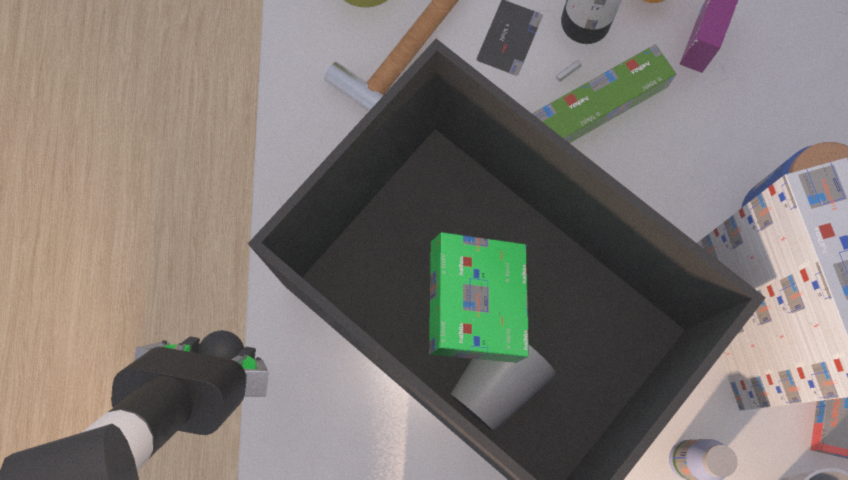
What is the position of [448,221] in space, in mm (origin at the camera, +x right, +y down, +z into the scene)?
(28, -21, 1048)

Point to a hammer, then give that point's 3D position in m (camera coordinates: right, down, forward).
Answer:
(392, 61), at (-0.037, -0.207, 1.068)

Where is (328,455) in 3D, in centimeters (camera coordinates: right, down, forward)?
(-10.3, 23.3, 99.4)

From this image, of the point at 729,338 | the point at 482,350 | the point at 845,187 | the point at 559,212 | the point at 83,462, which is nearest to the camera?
the point at 83,462

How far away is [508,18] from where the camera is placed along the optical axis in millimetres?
1106

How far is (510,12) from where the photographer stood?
1108mm

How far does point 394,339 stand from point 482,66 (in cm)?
34.1

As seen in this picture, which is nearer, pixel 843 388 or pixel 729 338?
pixel 843 388

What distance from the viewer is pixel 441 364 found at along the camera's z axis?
1012 millimetres

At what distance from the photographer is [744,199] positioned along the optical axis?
1.046 metres

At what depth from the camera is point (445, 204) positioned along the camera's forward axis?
41.44 inches

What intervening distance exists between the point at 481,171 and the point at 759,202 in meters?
0.343

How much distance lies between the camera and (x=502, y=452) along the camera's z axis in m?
0.779

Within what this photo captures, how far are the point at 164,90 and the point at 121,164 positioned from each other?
0.531 feet

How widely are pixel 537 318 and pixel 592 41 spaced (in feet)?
1.111

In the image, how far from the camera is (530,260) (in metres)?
1.038

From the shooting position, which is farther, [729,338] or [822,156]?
[822,156]

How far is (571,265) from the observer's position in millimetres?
1036
